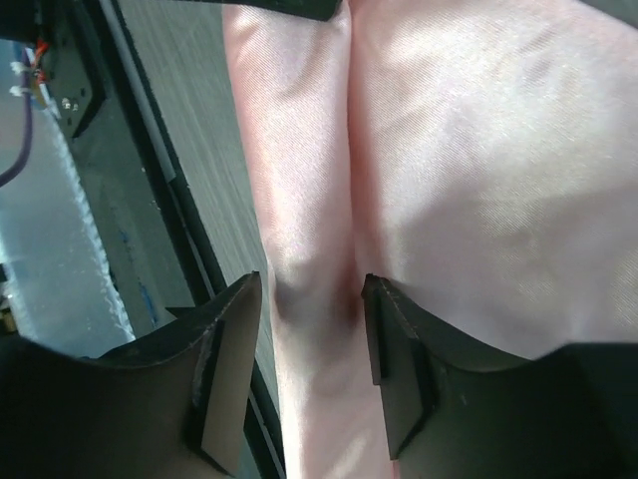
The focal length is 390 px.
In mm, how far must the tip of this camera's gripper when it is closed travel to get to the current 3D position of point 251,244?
64

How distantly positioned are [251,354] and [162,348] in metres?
0.057

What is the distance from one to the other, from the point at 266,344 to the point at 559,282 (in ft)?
0.482

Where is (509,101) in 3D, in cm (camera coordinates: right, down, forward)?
(5.5, -4.0, 11.2)

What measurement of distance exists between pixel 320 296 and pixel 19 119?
1.429ft

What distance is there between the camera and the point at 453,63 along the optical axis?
12.0 cm

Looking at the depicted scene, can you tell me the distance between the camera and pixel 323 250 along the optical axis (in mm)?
140

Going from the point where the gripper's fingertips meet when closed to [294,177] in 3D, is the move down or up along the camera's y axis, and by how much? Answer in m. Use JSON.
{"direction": "up", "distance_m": 0.040}

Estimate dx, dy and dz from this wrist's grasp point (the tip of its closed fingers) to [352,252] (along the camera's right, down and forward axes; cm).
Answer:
(1.5, -1.3, 0.0)

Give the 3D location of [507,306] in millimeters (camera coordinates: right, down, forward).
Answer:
(60, 22, 124)

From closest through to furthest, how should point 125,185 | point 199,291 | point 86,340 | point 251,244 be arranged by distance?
point 251,244
point 199,291
point 125,185
point 86,340

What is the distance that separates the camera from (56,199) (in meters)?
0.377

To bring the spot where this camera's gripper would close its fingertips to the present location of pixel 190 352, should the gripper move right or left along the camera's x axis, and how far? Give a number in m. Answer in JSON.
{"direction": "left", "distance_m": 0.022}

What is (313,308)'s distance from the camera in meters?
0.141

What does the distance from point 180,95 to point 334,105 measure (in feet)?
0.389

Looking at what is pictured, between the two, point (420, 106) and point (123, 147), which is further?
point (123, 147)

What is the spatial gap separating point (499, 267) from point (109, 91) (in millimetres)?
272

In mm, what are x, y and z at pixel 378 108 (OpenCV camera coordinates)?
(21, -47, 139)

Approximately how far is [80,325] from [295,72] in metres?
0.398

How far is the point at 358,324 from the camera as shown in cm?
15.2

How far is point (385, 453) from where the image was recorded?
15.6 centimetres

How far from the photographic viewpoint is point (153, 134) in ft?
0.868

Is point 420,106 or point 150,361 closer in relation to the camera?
point 150,361

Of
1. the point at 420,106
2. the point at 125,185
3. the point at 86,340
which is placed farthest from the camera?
the point at 86,340

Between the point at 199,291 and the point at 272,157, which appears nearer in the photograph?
the point at 272,157

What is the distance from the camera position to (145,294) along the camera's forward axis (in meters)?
0.291

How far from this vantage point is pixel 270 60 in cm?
13.4
